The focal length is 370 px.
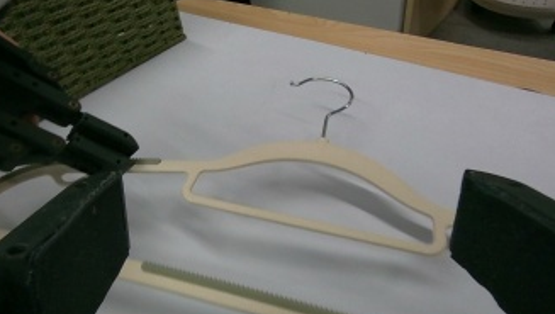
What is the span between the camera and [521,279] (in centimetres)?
7.8

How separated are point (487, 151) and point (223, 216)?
0.195m

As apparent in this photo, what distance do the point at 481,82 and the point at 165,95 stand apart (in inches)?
11.74

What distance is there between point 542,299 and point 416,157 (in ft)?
0.692

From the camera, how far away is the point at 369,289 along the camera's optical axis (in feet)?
0.674

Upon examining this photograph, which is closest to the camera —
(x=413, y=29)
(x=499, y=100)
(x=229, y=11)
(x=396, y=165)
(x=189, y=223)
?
(x=189, y=223)

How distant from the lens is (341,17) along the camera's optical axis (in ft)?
5.192

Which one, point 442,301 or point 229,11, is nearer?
point 442,301

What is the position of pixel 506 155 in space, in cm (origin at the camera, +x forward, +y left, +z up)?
(26.8, -16.1, 0.1)

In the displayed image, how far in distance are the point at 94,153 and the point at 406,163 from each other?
0.690ft

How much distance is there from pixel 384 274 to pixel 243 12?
1.552 feet

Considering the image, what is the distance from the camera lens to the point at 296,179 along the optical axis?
273 mm

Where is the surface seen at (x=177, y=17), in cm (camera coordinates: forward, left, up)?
(45.3, 12.5, 17.3)

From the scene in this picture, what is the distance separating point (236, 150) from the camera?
0.304 m

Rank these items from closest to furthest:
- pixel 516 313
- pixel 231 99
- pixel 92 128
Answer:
pixel 516 313, pixel 92 128, pixel 231 99

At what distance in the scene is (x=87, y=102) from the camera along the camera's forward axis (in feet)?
1.262

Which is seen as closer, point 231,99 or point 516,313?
point 516,313

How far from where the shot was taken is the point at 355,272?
214 millimetres

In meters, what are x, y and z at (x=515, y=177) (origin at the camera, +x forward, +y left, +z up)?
(0.253, -0.157, -0.014)

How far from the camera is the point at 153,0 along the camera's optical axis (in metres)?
0.415

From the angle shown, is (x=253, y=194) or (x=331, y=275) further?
(x=253, y=194)

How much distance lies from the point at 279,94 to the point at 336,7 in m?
1.358

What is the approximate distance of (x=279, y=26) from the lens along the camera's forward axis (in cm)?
51.6
